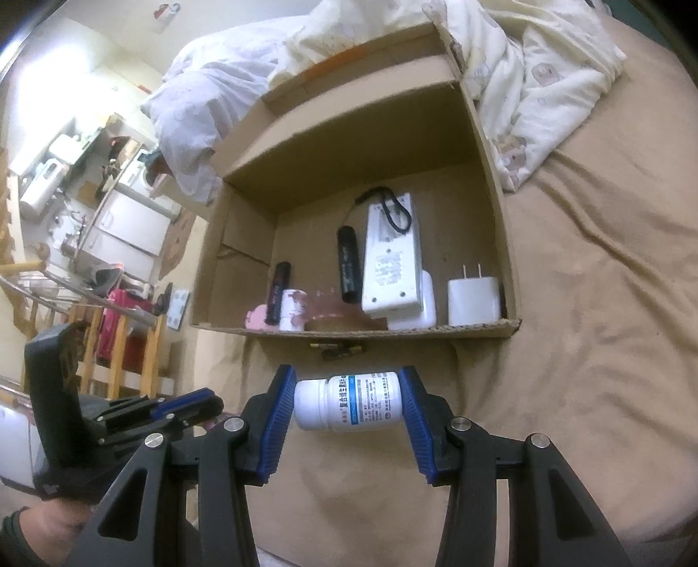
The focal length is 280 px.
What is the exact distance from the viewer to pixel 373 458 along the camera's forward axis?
0.631 ft

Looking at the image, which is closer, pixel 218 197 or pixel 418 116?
pixel 418 116

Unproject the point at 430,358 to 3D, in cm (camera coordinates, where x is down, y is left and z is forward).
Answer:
(5.9, -6.5, 20.6)

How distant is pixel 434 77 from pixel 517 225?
0.486ft

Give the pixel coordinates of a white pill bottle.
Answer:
(349,400)

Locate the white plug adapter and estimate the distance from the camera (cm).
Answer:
(474,300), 18.6 cm

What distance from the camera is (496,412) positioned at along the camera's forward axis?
0.160 metres

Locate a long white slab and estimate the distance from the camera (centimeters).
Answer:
(392, 257), 21.8 centimeters

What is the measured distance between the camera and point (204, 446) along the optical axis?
0.060 meters

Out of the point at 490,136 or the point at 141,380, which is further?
the point at 141,380

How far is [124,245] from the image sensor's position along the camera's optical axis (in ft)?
6.195

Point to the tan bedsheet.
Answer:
[595,306]

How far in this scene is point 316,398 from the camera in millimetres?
105

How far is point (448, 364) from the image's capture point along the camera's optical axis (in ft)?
0.644

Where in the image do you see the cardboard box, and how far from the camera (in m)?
(493, 182), 0.132 m

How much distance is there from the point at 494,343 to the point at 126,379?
187.5cm

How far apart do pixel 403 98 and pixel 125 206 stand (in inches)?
112.52

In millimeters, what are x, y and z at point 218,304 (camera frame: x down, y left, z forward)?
(22, 144, 279)

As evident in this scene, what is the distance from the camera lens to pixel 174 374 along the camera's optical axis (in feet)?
4.314

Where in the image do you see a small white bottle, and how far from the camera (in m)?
(291,308), 0.280 m

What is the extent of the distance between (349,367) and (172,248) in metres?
2.514

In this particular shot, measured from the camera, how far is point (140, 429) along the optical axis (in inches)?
4.84

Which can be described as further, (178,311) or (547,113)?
(178,311)
